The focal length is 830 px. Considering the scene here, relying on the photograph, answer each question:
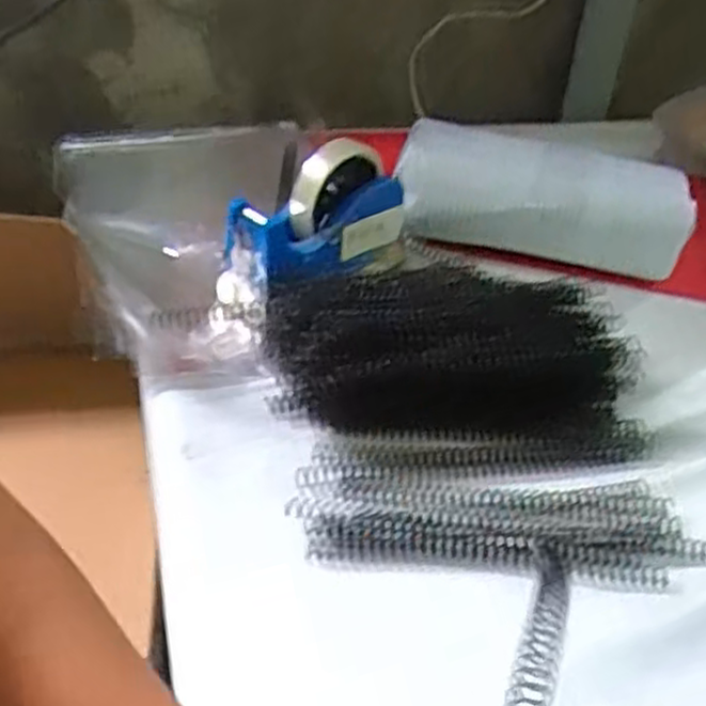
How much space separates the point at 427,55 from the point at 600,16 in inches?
8.88

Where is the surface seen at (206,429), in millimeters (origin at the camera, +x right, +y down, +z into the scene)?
(-97, 51, 550)

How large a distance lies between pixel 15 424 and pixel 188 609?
0.336 metres

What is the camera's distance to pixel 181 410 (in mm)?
560

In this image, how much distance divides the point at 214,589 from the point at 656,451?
1.000 feet

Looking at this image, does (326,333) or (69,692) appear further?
(326,333)

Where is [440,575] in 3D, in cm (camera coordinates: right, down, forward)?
(5.0, 12.8, 47.5)

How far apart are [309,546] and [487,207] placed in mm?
360

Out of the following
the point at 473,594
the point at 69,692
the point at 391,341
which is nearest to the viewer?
the point at 69,692

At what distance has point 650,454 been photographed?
0.553m

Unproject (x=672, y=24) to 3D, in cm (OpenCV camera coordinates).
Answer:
(40.5, -41.7, 104.8)

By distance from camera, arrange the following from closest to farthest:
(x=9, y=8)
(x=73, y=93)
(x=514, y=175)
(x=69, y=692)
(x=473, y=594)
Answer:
(x=69, y=692)
(x=473, y=594)
(x=514, y=175)
(x=9, y=8)
(x=73, y=93)

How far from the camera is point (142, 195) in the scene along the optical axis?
0.889m

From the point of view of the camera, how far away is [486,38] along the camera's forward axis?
3.376 ft

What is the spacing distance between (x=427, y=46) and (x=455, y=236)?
1.270 ft

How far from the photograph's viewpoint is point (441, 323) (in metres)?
0.540

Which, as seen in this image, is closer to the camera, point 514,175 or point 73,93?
point 514,175

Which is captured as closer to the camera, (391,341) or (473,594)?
(473,594)

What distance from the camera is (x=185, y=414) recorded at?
558 millimetres

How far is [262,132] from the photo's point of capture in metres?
0.862

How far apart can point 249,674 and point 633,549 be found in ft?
0.778

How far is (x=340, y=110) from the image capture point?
1055 millimetres

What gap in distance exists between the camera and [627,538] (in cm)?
49.8
